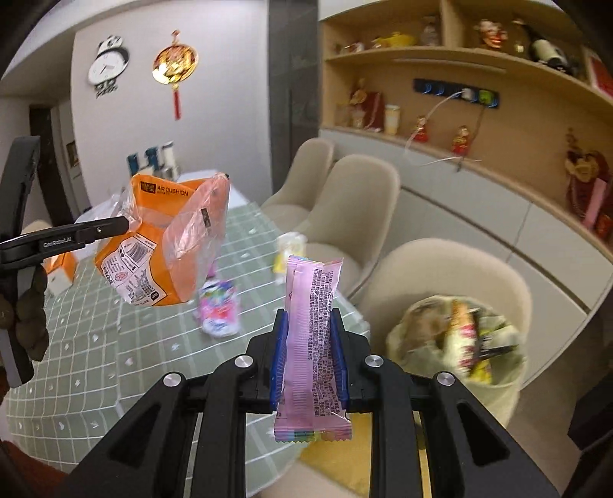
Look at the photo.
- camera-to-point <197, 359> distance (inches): 12.7
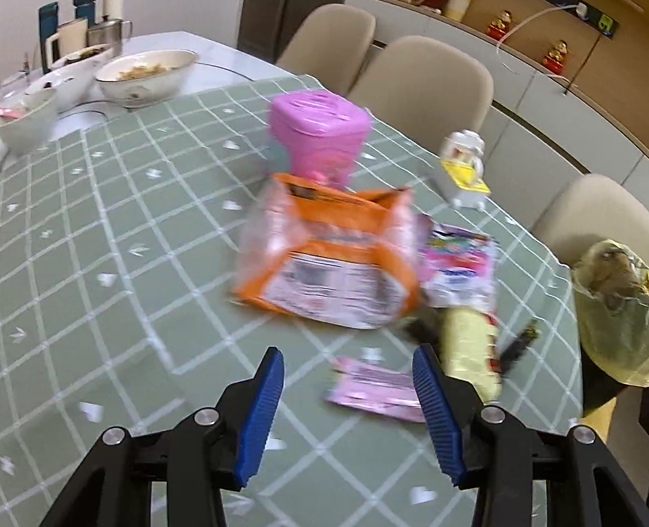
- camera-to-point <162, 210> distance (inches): 11.1
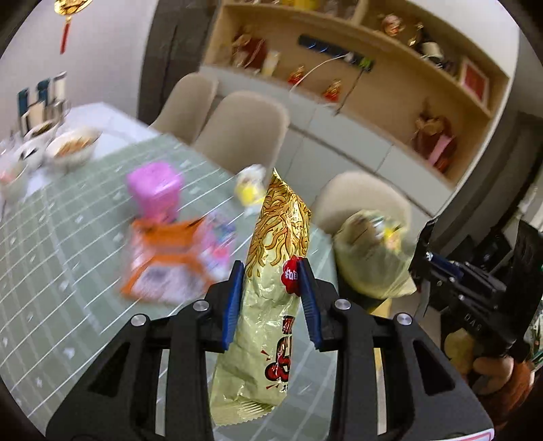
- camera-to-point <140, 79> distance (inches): 54.2
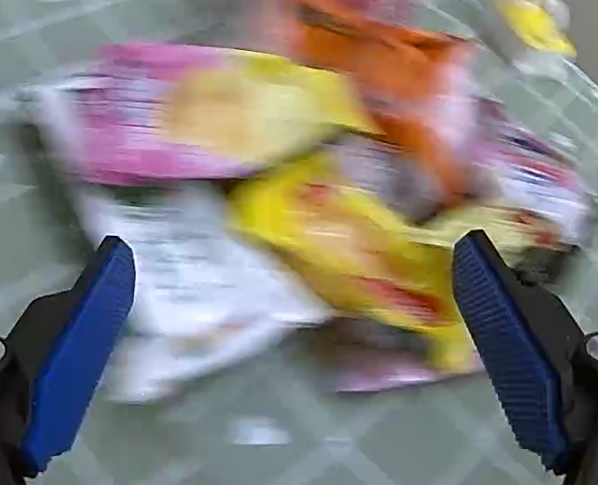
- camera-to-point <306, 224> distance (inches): 9.2
